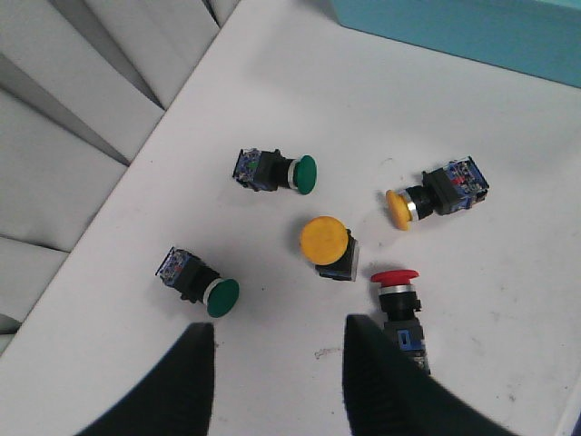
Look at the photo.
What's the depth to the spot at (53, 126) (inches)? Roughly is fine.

Approx. 16 in

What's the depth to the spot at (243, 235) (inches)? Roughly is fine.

Approx. 18 in

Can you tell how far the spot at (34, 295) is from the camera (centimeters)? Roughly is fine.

Approx. 50 cm

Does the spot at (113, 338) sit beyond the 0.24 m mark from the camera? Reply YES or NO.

YES

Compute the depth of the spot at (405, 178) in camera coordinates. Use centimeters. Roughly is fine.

Approx. 43 cm

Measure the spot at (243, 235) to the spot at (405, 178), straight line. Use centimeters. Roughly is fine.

Approx. 17 cm

